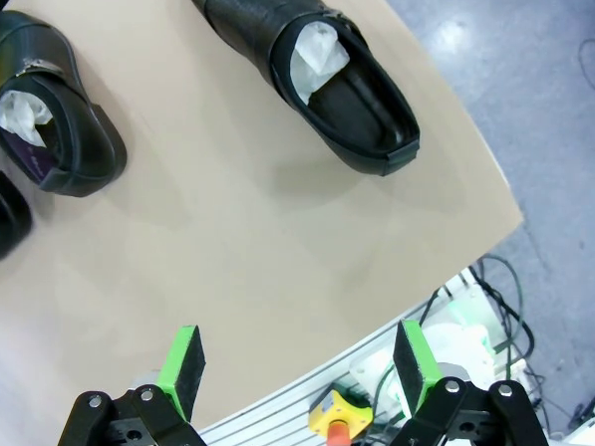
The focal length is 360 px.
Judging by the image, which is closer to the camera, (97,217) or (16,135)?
(16,135)

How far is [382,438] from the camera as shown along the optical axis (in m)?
0.570

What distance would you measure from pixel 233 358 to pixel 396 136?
0.292 m

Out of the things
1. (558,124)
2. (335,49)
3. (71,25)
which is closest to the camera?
(335,49)

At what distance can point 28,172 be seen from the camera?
25.4 cm

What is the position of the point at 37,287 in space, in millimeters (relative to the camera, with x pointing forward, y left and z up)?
(375, 332, -81)

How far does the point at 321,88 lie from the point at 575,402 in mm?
2327

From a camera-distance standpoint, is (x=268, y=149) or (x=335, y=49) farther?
(x=268, y=149)

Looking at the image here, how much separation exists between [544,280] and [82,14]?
5.577 ft

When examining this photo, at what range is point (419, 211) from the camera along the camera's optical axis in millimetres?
343

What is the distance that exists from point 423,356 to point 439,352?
415 mm

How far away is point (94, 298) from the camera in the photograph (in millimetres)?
375

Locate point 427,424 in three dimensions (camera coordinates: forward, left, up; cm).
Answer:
(7.9, -3.3, -5.1)

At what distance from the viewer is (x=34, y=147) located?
279 mm

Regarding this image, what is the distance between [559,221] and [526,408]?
1.543m

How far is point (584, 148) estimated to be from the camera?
1150mm

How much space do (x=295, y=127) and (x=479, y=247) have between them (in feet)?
0.741

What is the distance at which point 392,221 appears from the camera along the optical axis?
1.135 ft

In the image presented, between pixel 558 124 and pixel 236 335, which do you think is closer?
pixel 236 335

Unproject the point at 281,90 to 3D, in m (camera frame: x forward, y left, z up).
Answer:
(0.244, 0.011, 0.093)

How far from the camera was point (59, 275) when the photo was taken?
1.212 feet

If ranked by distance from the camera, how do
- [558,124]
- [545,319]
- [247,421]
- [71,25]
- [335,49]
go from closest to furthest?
1. [335,49]
2. [71,25]
3. [247,421]
4. [558,124]
5. [545,319]

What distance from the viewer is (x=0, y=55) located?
0.252m
